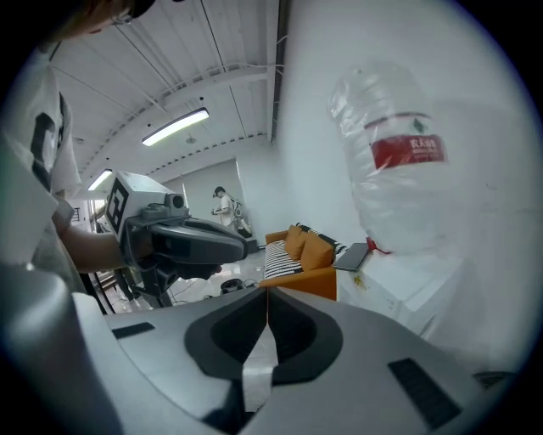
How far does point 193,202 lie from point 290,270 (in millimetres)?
3162

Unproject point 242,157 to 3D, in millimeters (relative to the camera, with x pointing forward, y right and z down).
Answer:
(2955, -680, -1597)

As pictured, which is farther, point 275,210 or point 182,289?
point 275,210

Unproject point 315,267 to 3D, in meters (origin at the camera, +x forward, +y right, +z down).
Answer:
(0.935, 0.354, 0.352)

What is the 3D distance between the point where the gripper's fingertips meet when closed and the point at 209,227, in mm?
103

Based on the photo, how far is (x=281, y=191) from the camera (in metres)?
2.998

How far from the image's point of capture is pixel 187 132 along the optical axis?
2.021 m

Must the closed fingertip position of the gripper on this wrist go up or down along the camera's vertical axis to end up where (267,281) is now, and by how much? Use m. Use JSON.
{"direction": "down", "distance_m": 0.367}

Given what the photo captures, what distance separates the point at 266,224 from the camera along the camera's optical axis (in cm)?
309.2

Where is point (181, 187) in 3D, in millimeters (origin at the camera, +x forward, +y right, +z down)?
(3109, -2440, -964)

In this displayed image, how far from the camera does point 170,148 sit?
7.477 feet

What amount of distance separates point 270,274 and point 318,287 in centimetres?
56.5

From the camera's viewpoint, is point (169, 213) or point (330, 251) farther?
point (330, 251)

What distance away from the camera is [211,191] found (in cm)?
313.8

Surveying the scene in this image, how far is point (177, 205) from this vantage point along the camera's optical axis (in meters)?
0.161

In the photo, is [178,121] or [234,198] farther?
[234,198]

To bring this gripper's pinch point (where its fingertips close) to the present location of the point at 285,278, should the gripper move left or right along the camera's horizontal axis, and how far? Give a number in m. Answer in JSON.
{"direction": "right", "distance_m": 0.118}

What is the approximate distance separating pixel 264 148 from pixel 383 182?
10.690ft

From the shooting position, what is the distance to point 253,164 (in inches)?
116.88

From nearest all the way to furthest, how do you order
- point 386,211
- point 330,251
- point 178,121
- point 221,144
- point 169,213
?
point 169,213, point 386,211, point 330,251, point 178,121, point 221,144

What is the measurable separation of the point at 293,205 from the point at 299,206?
0.428m

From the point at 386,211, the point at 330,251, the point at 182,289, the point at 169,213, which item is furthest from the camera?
the point at 182,289

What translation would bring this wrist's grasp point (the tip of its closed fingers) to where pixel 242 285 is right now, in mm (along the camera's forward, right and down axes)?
(1398, -338, 754)

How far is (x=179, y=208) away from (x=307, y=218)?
1734 mm

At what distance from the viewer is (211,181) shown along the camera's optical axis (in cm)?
310.7

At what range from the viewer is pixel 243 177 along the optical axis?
3010mm

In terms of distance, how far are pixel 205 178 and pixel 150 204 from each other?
3528 mm
